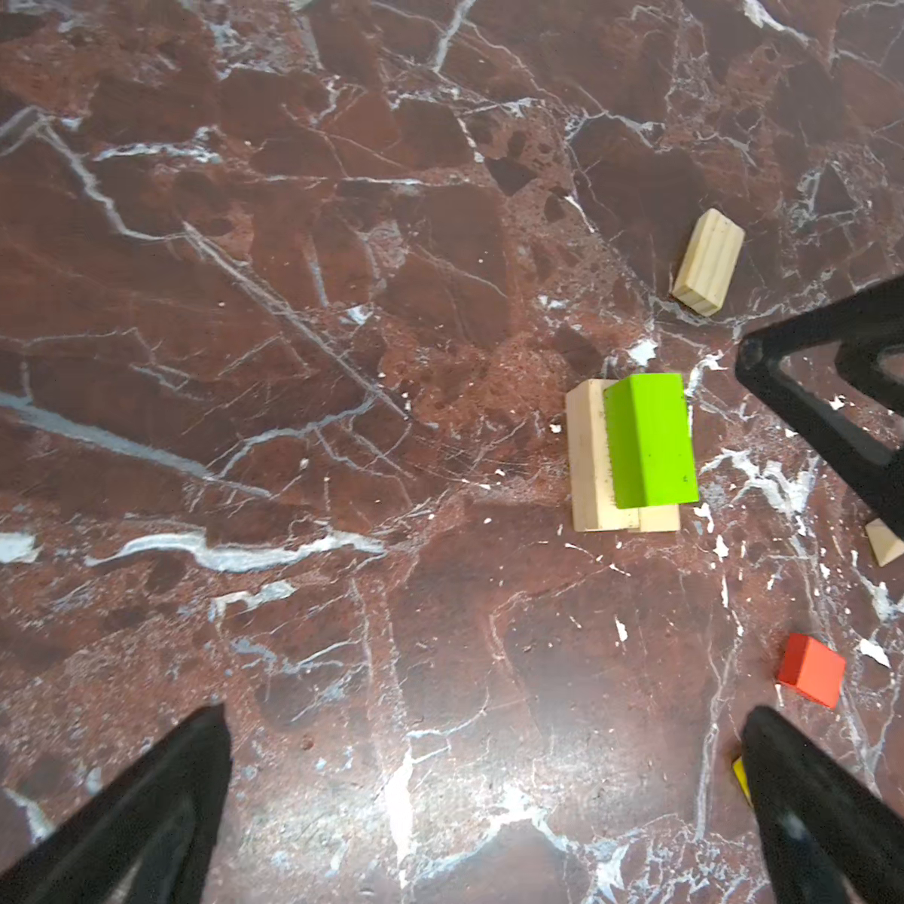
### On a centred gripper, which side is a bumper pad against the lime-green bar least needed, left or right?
Left.

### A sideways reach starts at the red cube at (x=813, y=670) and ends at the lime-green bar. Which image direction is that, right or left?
Left.

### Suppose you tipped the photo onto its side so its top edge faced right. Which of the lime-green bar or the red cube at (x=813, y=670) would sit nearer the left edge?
The red cube.

